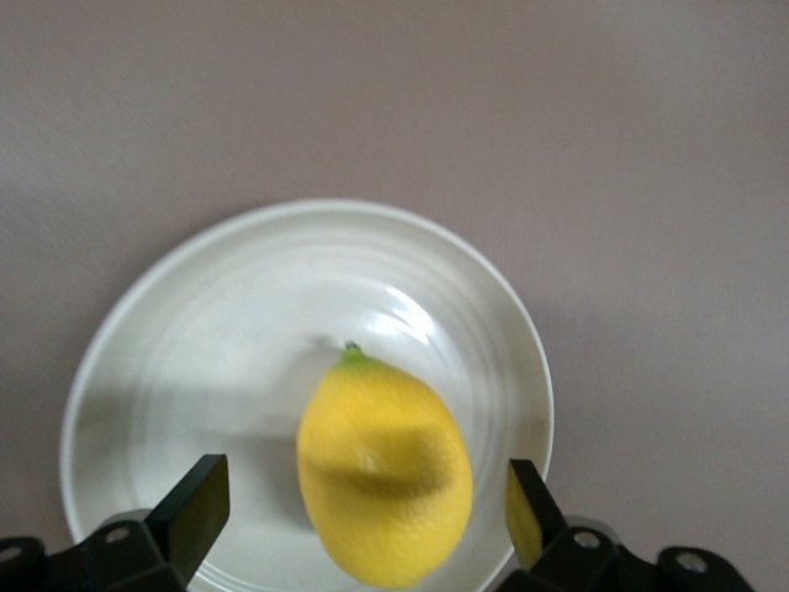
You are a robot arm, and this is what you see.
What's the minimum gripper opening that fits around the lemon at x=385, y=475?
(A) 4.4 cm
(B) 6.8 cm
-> (B) 6.8 cm
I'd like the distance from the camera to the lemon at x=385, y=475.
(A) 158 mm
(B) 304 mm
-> (A) 158 mm
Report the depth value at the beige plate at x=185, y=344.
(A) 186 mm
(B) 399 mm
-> (A) 186 mm
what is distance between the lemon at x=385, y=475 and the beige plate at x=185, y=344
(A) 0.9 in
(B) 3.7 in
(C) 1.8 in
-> (B) 3.7 in
